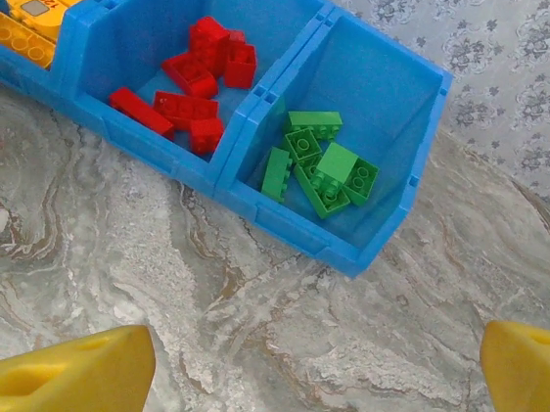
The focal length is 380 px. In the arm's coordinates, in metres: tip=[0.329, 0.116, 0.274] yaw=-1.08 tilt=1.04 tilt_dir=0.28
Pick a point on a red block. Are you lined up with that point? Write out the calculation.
Red block: at (124, 101)
Spot straight below the gripper: (212, 408)
Error right in the picture ~ -0.120 m
Error up in the picture ~ 0.256 m
Picture right, in the arm's axes = (cos(yaw), sin(yaw)) = (cos(-1.08), sin(-1.08)) = (0.471, -0.882)
Picture up, in the arm's axes = (-sin(yaw), cos(yaw)) = (0.882, 0.471)
Move = error right * picture right + error up * picture up = -0.120 * (0.471, -0.882) + 0.256 * (0.882, 0.471) = (0.169, 0.226) m
Target = tip + move = (0.329, 0.116) + (0.169, 0.226) = (0.498, 0.342) m
Distance to move = sqrt(0.169**2 + 0.226**2) = 0.282 m
Lined up (within 0.02 m)? 0.282 >= 0.02, so no
